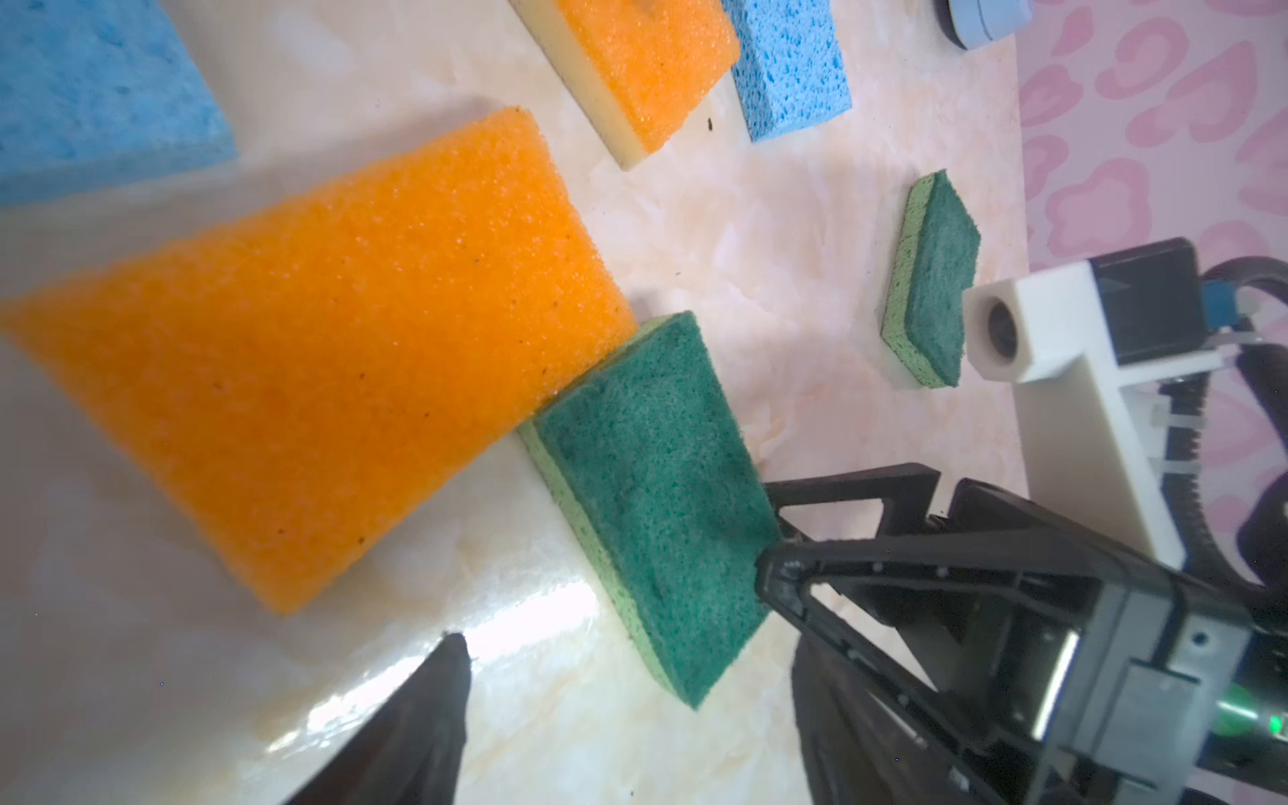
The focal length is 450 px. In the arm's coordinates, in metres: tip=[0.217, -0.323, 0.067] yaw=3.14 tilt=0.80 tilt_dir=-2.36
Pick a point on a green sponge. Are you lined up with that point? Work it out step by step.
Green sponge: at (637, 448)
Going straight down, the gripper lands at: (512, 586)
Gap right in the picture ≈ 0.033 m
Gap up in the picture ≈ 0.041 m
Picture right, in the arm's axes = (cos(yaw), sin(yaw)) = (cos(3.14), sin(3.14)) = (-1.000, 0.002)
Picture up, in the arm's axes = (-sin(yaw), cos(yaw)) = (-0.002, -1.000)
Move = gap right × picture right + gap up × picture up = 0.033 × (-1.000, 0.002) + 0.041 × (-0.002, -1.000) = (-0.033, -0.041) m
New position = tip + move = (0.217, -0.323) + (-0.033, -0.041) = (0.184, -0.364) m
Length of the move = √((-0.033)² + (-0.041)²) = 0.053 m
Lined up (within 0.02 m)? 0.053 ≥ 0.02, so no
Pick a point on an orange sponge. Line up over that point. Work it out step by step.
Orange sponge: at (641, 57)
Going straight down, the gripper lands at: (512, 586)
Gap right in the picture ≈ 0.034 m
Gap up in the picture ≈ 0.164 m
Picture right, in the arm's axes = (cos(yaw), sin(yaw)) = (cos(3.14), sin(3.14)) = (-1.000, 0.002)
Picture up, in the arm's axes = (-sin(yaw), cos(yaw)) = (-0.002, -1.000)
Move = gap right × picture right + gap up × picture up = 0.034 × (-1.000, 0.002) + 0.164 × (-0.002, -1.000) = (-0.034, -0.164) m
New position = tip + move = (0.217, -0.323) + (-0.034, -0.164) = (0.183, -0.487) m
Length of the move = √((-0.034)² + (-0.164)²) = 0.167 m
Lined up already (within 0.02 m)? 0.167 ≥ 0.02, so no
